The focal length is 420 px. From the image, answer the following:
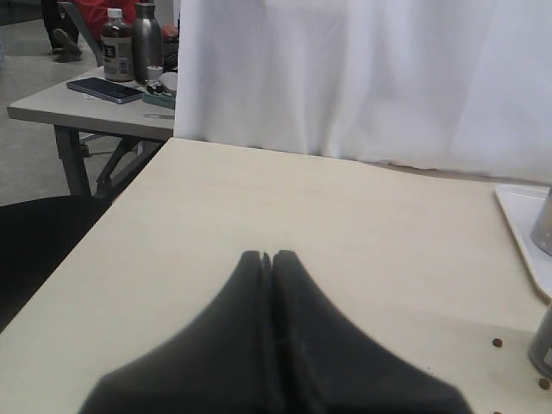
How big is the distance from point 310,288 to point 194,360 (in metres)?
0.037

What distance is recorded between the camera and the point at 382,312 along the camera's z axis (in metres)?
0.396

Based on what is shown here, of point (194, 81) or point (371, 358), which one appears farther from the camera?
point (194, 81)

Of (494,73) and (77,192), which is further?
(77,192)

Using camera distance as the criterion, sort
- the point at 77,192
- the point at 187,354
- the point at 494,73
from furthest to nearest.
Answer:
the point at 77,192 → the point at 494,73 → the point at 187,354

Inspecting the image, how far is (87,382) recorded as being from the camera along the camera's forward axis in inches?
12.18

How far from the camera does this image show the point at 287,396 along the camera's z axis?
0.240 feet

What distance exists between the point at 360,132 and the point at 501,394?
41.5 cm

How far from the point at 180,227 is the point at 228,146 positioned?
0.242 metres

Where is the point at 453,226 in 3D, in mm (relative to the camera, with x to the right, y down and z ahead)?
(225, 49, 537)

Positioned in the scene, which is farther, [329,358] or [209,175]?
[209,175]

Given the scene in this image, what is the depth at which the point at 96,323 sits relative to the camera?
1.171 ft

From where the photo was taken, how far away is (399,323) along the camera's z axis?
0.386m

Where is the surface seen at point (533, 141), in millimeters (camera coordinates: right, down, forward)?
(381, -68, 631)

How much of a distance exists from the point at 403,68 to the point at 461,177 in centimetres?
19.7

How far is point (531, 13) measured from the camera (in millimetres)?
556

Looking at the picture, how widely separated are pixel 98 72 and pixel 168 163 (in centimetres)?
55.8

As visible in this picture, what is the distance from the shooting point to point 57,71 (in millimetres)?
3190

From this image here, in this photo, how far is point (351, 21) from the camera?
58.0 centimetres

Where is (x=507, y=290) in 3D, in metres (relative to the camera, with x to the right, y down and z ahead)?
(0.238, 0.105, 0.437)

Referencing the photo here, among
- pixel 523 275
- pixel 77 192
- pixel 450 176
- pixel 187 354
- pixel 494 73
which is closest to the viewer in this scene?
pixel 187 354

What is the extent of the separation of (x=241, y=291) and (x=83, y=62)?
3.842m

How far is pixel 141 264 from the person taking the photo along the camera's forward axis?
42.6 centimetres
